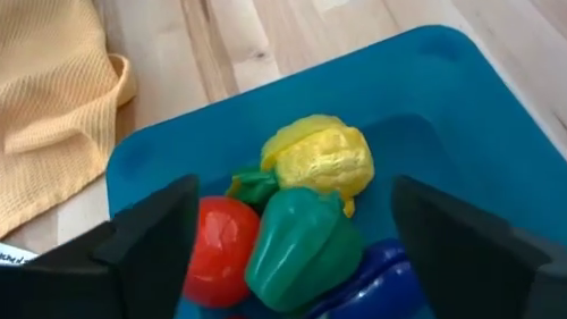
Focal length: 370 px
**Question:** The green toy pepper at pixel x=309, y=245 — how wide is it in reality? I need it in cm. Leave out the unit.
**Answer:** 5.1

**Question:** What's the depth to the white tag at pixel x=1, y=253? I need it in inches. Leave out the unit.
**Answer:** 9.7

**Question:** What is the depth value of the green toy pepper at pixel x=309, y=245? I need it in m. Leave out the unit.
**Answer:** 0.155

